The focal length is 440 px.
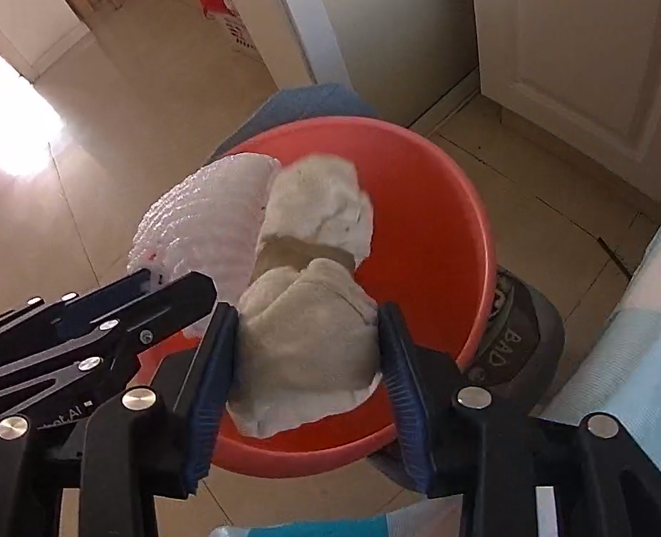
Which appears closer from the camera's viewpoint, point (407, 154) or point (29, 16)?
point (407, 154)

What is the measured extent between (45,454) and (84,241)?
1.199 meters

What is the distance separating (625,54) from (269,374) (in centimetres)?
59.1

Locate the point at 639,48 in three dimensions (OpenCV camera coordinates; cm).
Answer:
(39.7, -25.7, 39.9)

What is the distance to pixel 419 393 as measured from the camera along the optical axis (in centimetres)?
8.3

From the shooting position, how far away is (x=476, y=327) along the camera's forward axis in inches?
7.86

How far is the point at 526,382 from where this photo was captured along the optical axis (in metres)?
0.387

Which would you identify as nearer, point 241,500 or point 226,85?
point 241,500

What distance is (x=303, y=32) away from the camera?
1.658 ft

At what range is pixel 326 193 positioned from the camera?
0.134 metres

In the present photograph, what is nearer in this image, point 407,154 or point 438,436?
point 438,436

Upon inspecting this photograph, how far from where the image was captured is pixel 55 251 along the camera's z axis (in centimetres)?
110.4

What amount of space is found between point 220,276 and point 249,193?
3.9 centimetres

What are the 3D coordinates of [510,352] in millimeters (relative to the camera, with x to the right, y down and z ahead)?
(172, 85, 394)

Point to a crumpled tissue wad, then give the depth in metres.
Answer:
(308, 317), 0.108 metres

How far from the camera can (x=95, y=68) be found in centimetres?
156.6

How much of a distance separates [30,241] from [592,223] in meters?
1.507

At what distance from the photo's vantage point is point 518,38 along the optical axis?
56.6 cm
